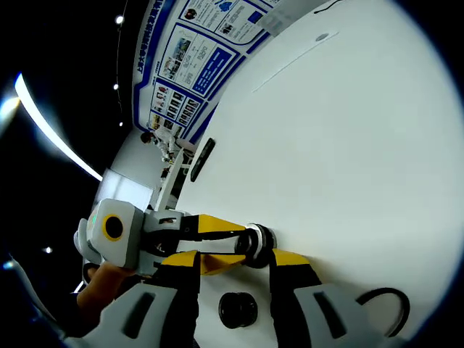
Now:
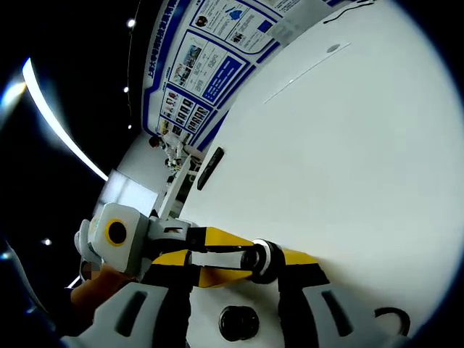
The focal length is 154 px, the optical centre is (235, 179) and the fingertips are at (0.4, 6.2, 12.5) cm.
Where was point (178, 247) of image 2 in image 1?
[174, 238]
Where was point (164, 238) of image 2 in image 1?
[160, 229]
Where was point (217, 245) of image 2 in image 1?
[209, 231]
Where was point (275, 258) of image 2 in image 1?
[266, 241]
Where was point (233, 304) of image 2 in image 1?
[231, 290]
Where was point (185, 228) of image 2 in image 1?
[178, 217]
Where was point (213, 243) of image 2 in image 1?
[206, 229]
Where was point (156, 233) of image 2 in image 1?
[152, 225]
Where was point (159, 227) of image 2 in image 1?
[154, 219]
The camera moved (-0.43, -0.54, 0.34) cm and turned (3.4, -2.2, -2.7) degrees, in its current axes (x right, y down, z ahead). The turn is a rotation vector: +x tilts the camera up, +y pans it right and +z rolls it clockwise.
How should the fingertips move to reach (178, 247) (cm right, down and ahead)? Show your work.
Same point in image 1: (174, 238)
Lens distortion: too large to triangulate
Depth: about 14.8 cm
Right of the camera: about -6.1 cm
Down from the camera: about 7.4 cm
Offset = (right, down, depth) - fingertips = (-6.1, 7.4, 14.8) - (0.4, 6.2, 12.5) = (-6.5, 1.2, 2.3) cm
Would the fingertips close on that exact spot? no
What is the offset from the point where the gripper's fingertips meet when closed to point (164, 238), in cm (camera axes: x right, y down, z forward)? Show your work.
Same point in image 1: (160, 229)
Lens distortion: too large to triangulate
Depth: about 14.6 cm
Right of the camera: about -7.6 cm
Down from the camera: about 6.4 cm
Offset = (right, down, depth) - fingertips = (-7.6, 6.4, 14.6) - (0.4, 6.2, 12.5) = (-8.0, 0.2, 2.1) cm
Would the fingertips close on that exact spot? no
